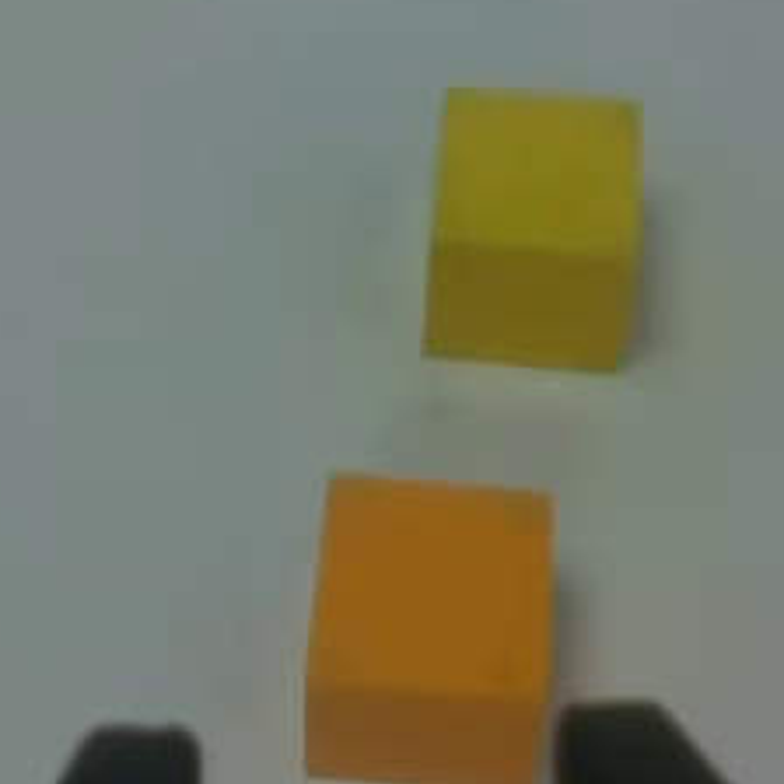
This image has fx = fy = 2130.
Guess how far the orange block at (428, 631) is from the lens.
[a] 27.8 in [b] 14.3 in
[b]

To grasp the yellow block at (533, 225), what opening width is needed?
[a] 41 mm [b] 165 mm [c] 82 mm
[a]

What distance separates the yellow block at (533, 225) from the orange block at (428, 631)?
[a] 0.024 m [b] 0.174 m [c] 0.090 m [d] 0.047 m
[c]

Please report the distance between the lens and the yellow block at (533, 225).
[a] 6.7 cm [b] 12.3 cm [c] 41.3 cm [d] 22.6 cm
[c]

